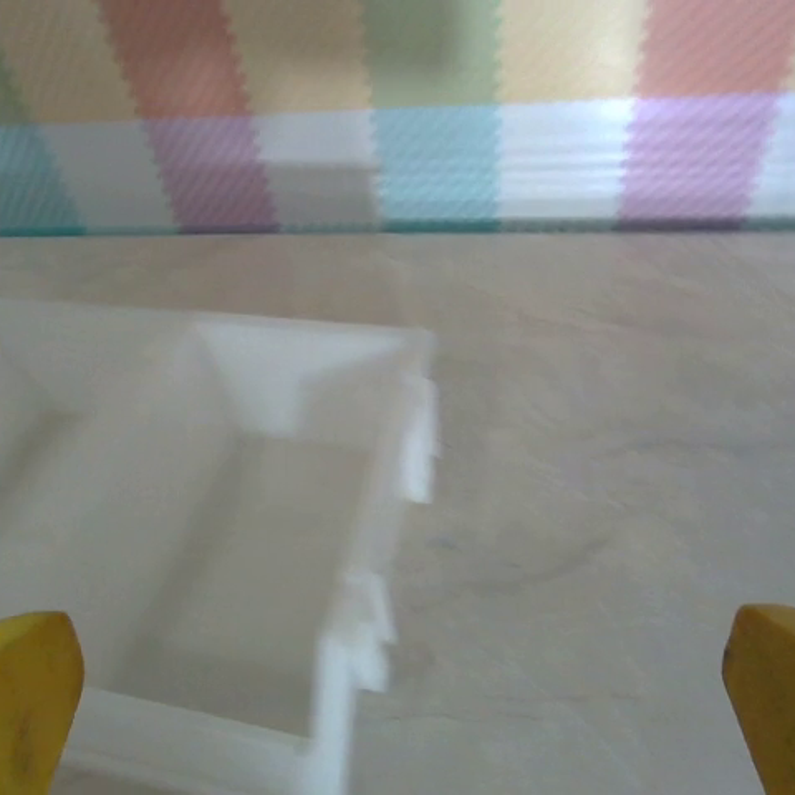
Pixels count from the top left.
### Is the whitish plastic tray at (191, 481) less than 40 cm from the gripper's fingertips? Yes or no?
Yes

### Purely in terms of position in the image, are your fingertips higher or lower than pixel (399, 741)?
Higher

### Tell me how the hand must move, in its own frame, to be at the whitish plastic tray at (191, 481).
Left: 9.6 cm, down: 9.7 cm, forward: 18.9 cm

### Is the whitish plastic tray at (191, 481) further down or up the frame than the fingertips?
Up

